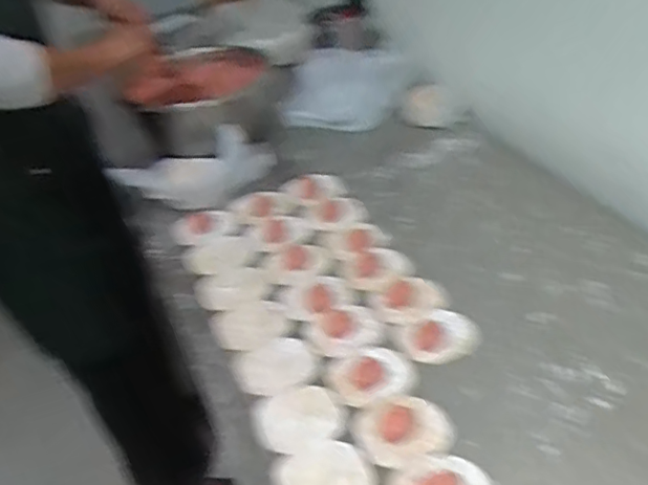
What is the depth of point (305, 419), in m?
0.634
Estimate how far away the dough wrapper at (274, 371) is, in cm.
70.1
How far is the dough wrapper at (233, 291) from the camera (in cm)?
83.0
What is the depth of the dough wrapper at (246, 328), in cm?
76.5
